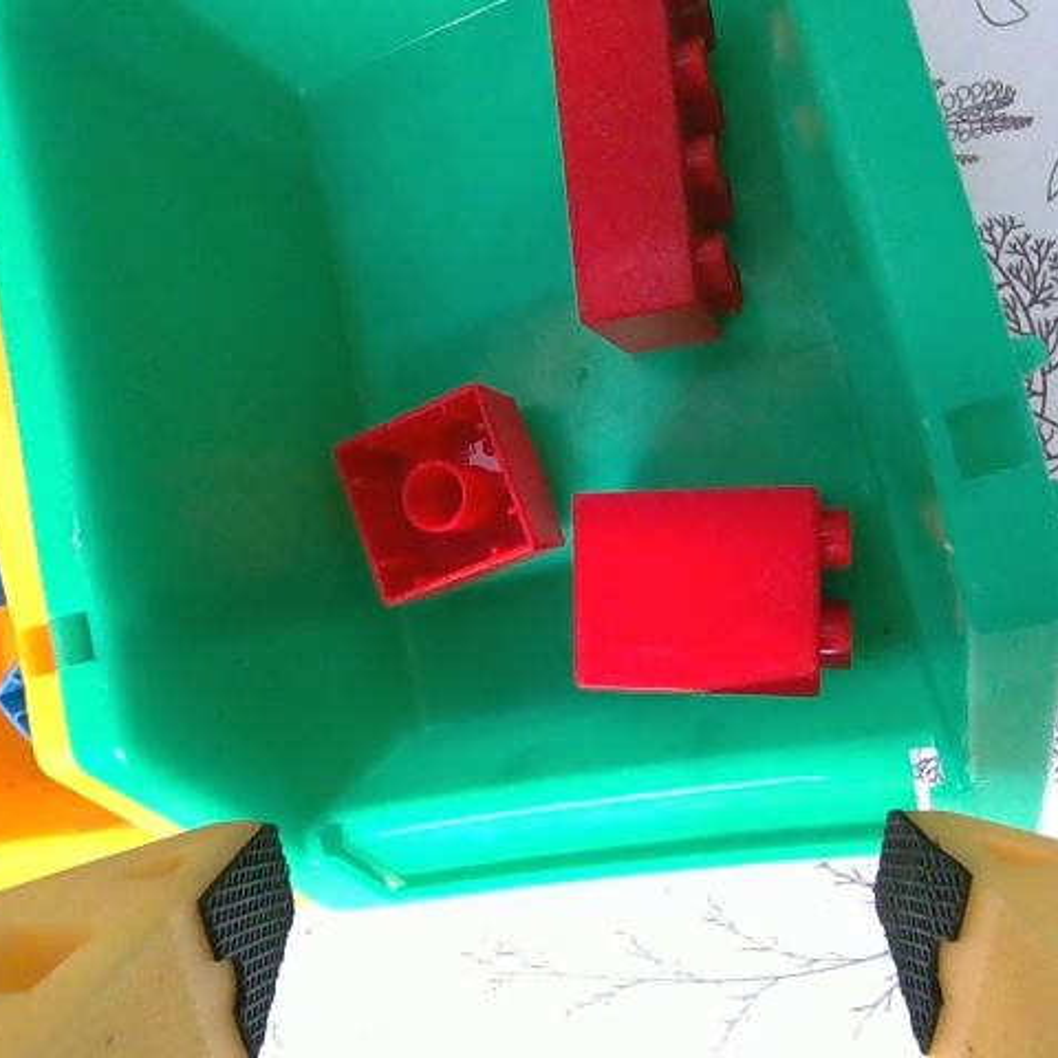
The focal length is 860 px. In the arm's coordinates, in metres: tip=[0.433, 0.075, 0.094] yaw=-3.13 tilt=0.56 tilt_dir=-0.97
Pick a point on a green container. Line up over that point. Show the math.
Green container: at (192, 331)
Going straight down, the gripper lands at: (660, 774)
Error right in the image ≈ -0.074 m
Error up in the image ≈ 0.070 m
Image right, in the arm's axes = (cos(yaw), sin(yaw)) = (cos(-3.13), sin(-3.13)) = (-1.000, -0.012)
Image up, in the arm's axes = (-sin(yaw), cos(yaw)) = (0.012, -1.000)
Move = error right × image right + error up × image up = -0.074 × (-1.000, -0.012) + 0.070 × (0.012, -1.000) = (0.075, -0.069) m
Target = tip + move = (0.433, 0.075) + (0.075, -0.069) = (0.508, 0.006) m
Distance to move = √(0.075² + (-0.069)²) = 0.102 m
Lined up to begin with (within 0.02 m)? 0.102 ≥ 0.02, so no
